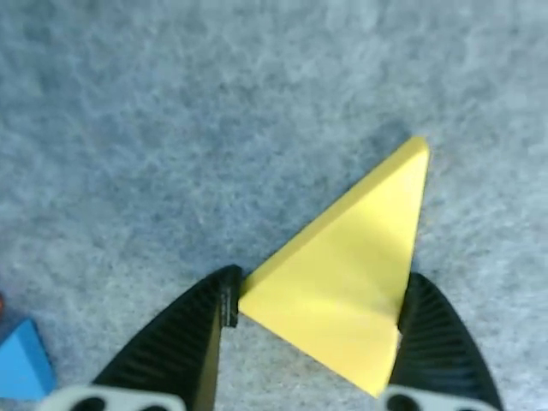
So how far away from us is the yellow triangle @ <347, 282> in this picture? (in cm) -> 10.8cm
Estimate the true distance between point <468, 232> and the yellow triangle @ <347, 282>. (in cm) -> 3.6cm
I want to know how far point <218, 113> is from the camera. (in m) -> 0.092m
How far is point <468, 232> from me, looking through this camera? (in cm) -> 10.6cm
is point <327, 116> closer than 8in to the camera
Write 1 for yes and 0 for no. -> 1
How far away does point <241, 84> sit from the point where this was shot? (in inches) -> 3.5in
